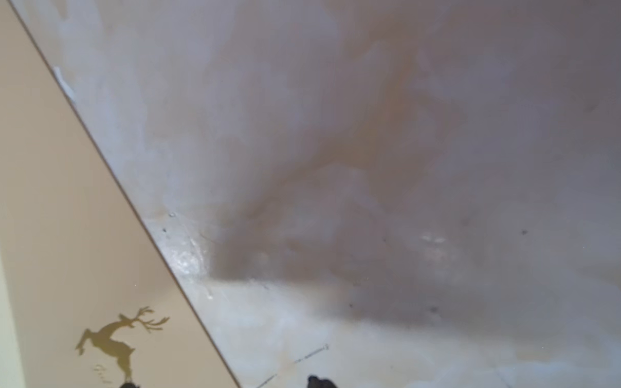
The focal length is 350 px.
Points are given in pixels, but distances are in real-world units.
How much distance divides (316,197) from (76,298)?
0.103 metres

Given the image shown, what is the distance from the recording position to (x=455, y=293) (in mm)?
117

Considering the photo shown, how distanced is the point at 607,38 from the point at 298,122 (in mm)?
70

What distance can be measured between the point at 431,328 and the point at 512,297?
23 mm

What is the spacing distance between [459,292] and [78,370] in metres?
0.152

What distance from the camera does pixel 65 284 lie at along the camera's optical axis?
0.119m

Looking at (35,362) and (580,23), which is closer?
(580,23)

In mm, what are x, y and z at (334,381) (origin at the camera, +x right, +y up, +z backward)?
(7, -62, -127)

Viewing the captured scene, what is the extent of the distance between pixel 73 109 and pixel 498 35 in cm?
12.1

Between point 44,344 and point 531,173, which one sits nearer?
point 531,173

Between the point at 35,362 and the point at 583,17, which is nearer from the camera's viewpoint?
the point at 583,17

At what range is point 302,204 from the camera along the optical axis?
0.109 meters

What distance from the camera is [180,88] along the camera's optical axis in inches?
3.90

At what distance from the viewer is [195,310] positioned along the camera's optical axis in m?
0.121

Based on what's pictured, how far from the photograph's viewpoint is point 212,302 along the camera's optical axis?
0.393 ft

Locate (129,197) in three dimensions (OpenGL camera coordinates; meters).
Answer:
(-0.062, -0.001, -0.109)

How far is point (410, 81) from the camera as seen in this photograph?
10.0 cm

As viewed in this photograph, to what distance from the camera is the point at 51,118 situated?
10.1 centimetres

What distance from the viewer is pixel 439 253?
0.113m

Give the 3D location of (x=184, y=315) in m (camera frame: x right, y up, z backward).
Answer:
(-0.048, -0.043, -0.122)

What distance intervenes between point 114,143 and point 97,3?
3.9 cm
